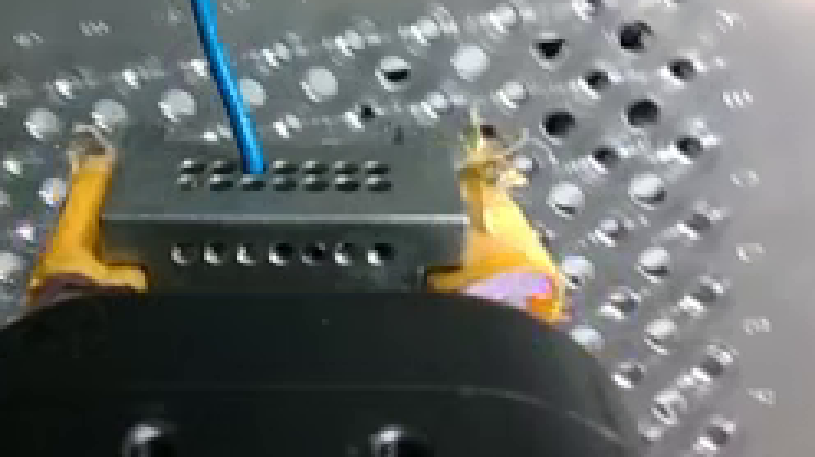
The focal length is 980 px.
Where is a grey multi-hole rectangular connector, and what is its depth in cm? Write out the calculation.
Pixel: (346, 221)
Opposite edges: (103, 213), (465, 213)
Apparent span = 465 - 103 = 362 px
True span ~ 4.3 cm
Depth = focal length * true span / apparent span = 980 * 4.3 / 362 = 11.6 cm
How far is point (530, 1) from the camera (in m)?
0.250
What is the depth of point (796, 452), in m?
0.262
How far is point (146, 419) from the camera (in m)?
0.075
